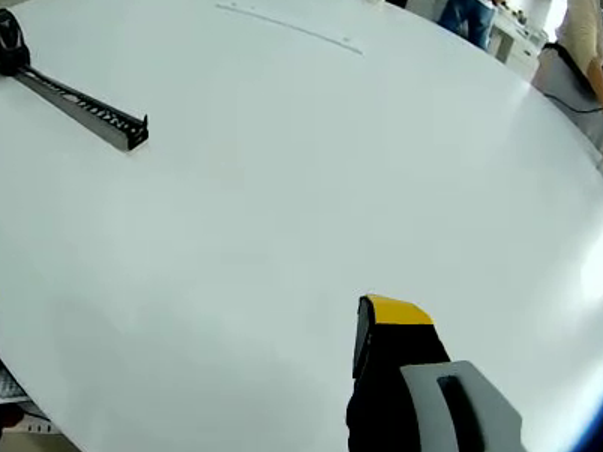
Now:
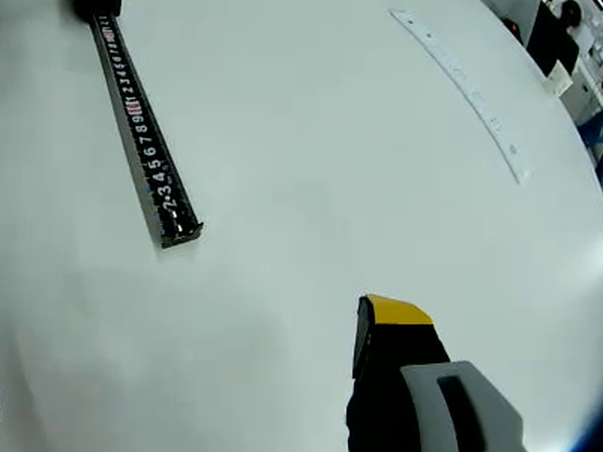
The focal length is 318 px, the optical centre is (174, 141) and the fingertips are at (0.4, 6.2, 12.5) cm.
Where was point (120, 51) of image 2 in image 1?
[55, 85]
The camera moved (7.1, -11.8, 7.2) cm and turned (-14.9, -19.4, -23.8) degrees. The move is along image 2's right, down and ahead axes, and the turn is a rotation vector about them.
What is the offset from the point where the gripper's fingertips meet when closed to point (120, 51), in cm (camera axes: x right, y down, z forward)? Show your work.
Same point in image 1: (55, 85)
Lens distortion: too large to triangulate
Depth by eye ≈ 26.3 cm
Right of the camera ≈ -4.6 cm
Down from the camera ≈ -7.7 cm
From the fingertips = (right, down, depth) − fingertips = (-4.6, -7.7, 26.3) − (0.4, 6.2, 12.5) = (-5.0, -13.9, 13.8) cm
Between the fingers? no
